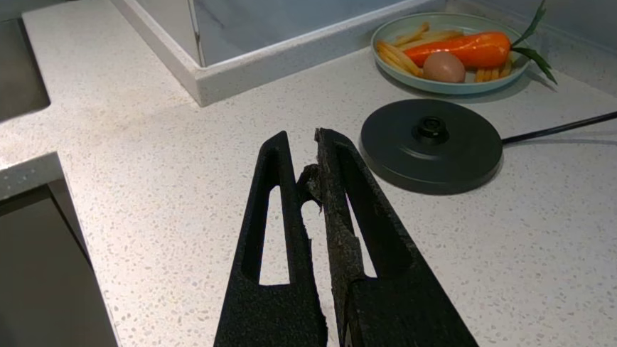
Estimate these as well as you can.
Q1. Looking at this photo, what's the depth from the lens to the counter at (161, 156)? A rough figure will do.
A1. 48 centimetres

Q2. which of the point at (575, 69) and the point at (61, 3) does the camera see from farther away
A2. the point at (61, 3)

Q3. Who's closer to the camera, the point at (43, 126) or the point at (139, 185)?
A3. the point at (139, 185)

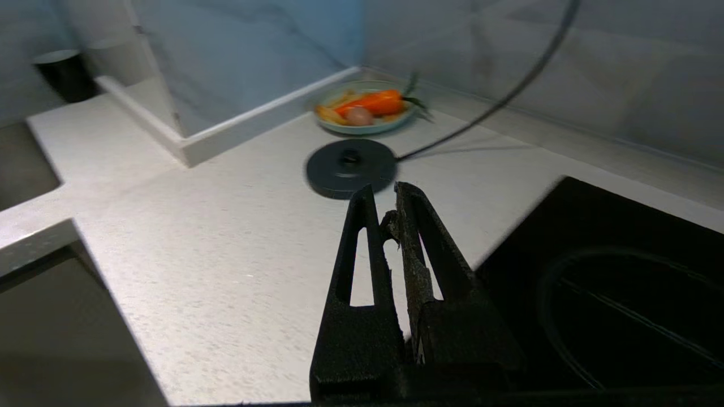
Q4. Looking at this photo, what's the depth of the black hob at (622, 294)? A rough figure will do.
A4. 36 centimetres

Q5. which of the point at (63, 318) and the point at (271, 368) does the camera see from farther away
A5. the point at (63, 318)

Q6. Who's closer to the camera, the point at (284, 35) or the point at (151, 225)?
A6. the point at (151, 225)

